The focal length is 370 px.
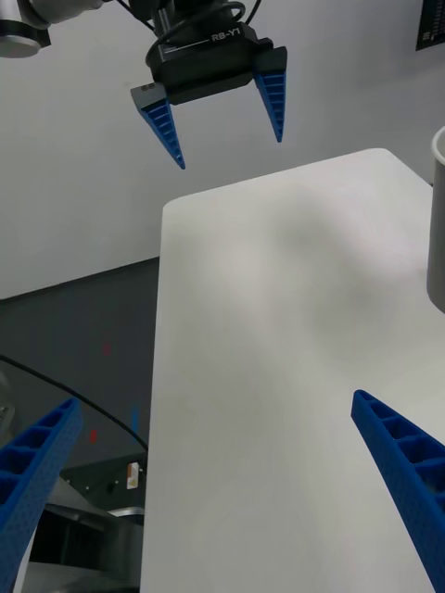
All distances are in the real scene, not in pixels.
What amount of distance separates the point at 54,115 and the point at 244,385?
1546 mm

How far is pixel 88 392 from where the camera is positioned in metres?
1.538

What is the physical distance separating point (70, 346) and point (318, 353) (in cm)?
151.6

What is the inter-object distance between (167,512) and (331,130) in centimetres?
178.7

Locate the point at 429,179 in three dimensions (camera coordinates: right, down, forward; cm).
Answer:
(114.9, -65.6, 196.8)

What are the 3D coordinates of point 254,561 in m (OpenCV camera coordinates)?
(0.036, 0.263, 0.361)

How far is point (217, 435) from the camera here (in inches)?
18.38

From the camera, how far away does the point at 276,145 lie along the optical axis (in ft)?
5.723

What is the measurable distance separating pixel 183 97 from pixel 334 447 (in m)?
0.443

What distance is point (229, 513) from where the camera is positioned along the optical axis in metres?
0.397

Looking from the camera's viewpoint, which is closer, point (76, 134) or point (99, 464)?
point (99, 464)

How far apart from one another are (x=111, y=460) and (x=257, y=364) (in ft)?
2.433

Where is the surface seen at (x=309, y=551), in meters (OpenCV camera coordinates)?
(0.089, 0.251, 0.358)

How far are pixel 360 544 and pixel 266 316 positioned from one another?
0.335 metres

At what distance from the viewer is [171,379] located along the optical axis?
1.796ft

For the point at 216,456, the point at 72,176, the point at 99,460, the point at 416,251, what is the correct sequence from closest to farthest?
the point at 216,456 < the point at 416,251 < the point at 99,460 < the point at 72,176

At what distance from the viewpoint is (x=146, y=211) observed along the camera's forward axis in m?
1.885

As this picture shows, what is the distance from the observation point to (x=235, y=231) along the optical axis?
81.0 centimetres

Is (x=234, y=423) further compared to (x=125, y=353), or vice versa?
(x=125, y=353)

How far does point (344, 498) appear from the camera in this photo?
386 mm

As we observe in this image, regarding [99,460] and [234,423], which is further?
[99,460]

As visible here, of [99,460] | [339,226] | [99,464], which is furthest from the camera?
[99,460]

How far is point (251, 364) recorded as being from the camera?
53.9 cm
